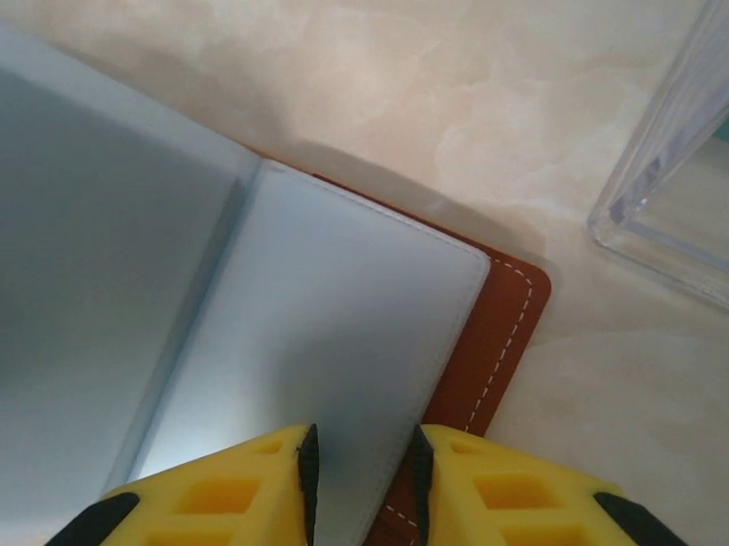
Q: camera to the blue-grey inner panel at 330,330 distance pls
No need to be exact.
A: 95 millimetres
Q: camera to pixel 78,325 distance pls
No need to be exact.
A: 103 millimetres
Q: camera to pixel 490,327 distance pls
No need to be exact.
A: 95 millimetres
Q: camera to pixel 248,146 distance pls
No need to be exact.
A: 115 millimetres
